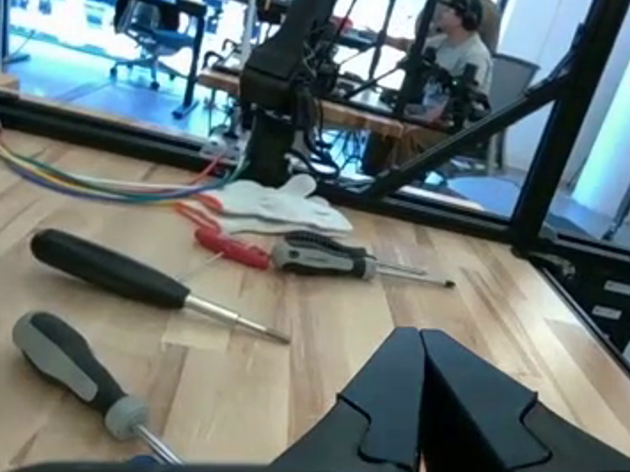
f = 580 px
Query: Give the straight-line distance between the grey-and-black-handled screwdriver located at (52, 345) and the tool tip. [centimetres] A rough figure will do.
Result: 28 centimeters
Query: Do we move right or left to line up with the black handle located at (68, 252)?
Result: left
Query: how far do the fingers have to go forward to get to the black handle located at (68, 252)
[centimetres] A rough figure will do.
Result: 29 centimeters
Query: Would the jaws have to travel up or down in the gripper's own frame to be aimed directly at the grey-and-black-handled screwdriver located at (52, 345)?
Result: down
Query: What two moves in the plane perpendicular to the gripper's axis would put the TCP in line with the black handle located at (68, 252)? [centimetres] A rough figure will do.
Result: 22 centimeters left / 8 centimeters down
